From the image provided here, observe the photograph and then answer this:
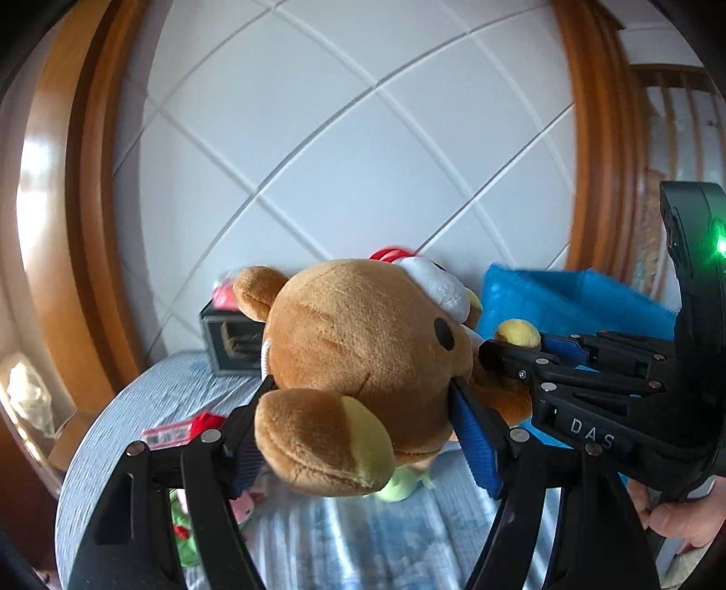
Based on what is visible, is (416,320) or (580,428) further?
(416,320)

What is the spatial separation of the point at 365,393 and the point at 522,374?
85 mm

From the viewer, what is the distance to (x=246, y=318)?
1.908 feet

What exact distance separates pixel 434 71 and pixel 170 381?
1.112m

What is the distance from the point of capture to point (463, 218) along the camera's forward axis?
29.40 inches

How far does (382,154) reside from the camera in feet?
2.106

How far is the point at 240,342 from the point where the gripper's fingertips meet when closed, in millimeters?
553

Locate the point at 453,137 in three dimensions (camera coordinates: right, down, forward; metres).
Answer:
(0.258, -0.471, 0.648)

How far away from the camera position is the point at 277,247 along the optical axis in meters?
0.684

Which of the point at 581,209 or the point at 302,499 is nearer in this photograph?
the point at 302,499

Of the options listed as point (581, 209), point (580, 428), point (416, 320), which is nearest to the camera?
point (580, 428)

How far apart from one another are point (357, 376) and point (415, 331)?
30 mm

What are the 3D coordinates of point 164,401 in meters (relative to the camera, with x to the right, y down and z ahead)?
(-0.472, 0.228, 0.517)

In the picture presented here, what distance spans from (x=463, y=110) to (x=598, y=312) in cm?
68.7

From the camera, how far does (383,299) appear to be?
0.111 meters

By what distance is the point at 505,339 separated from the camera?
0.486ft

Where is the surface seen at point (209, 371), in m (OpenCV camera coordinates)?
(-0.406, 0.174, 0.650)

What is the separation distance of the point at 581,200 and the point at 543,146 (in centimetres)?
22.6

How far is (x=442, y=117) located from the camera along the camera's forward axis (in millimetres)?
620

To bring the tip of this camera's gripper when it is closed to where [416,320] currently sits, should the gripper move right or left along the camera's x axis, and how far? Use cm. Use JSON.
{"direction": "right", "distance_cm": 2.2}

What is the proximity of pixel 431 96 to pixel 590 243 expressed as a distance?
29.20 inches

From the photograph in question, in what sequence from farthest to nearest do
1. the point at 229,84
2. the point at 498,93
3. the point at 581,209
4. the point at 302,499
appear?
the point at 581,209 > the point at 498,93 > the point at 229,84 > the point at 302,499

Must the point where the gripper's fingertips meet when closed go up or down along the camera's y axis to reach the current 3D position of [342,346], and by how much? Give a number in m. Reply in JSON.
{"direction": "up", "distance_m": 0.020}

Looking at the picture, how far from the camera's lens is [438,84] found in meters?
0.577

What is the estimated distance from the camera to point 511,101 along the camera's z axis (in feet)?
2.011

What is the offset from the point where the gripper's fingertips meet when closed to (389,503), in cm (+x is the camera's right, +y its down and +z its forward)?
(4.3, 27.5, 22.6)

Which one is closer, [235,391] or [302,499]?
[302,499]
